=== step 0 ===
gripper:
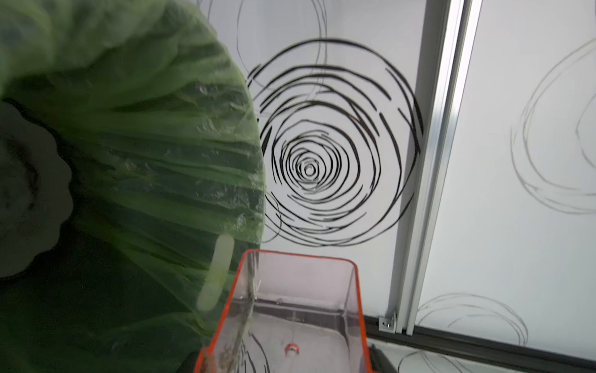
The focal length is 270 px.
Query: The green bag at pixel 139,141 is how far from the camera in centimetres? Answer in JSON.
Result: {"estimate_cm": 22.2}
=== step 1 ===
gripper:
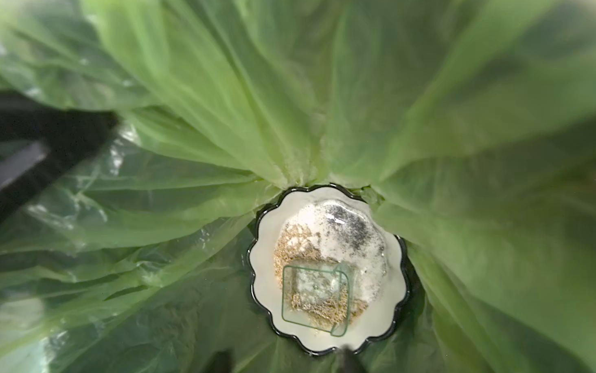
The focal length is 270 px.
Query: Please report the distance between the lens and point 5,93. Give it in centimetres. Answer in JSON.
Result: {"estimate_cm": 5.9}
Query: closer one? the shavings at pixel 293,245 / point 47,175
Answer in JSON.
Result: {"estimate": "point 47,175"}
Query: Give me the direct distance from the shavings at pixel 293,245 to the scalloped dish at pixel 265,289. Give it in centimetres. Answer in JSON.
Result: {"estimate_cm": 5.9}
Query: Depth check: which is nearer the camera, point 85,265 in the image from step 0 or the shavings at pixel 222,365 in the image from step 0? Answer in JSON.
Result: {"estimate": "shavings at pixel 222,365 in the image from step 0"}
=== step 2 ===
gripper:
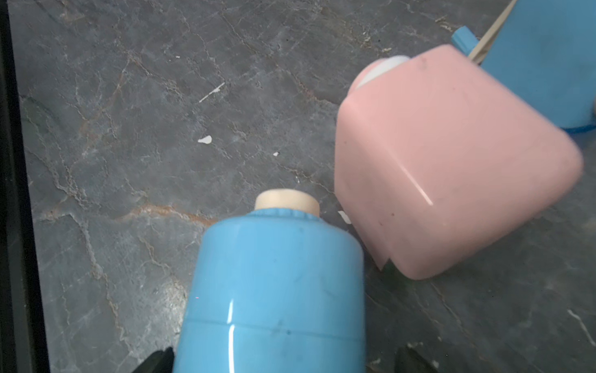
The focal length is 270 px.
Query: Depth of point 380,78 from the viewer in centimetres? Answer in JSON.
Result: {"estimate_cm": 10.6}
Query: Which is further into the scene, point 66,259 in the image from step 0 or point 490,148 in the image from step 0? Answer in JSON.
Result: {"estimate": "point 490,148 in the image from step 0"}
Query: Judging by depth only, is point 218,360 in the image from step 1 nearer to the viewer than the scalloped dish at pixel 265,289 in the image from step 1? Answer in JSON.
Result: {"estimate": true}
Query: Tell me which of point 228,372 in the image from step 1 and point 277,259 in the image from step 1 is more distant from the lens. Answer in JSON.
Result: {"estimate": "point 277,259 in the image from step 1"}
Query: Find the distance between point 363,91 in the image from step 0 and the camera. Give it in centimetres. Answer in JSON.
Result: {"estimate_cm": 38.6}
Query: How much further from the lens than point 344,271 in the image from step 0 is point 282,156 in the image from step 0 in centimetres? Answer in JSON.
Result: {"estimate_cm": 33.2}
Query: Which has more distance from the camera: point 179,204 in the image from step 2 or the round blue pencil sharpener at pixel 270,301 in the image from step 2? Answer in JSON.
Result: {"estimate": "point 179,204 in the image from step 2"}
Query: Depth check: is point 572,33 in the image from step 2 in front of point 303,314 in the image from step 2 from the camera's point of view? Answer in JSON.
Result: {"estimate": false}
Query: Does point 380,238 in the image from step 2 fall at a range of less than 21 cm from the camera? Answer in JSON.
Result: {"estimate": true}
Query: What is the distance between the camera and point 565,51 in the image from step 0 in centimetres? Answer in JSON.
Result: {"estimate_cm": 31.5}
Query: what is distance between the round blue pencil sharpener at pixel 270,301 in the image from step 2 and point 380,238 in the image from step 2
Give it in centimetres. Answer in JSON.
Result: {"estimate_cm": 6.9}
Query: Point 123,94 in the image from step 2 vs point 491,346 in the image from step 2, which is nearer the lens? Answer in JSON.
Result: {"estimate": "point 491,346 in the image from step 2"}
